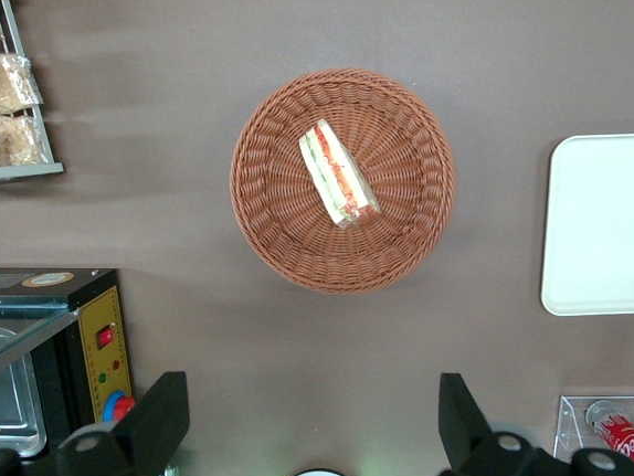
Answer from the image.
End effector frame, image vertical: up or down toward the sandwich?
Up.

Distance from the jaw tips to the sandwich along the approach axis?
14.3 in.

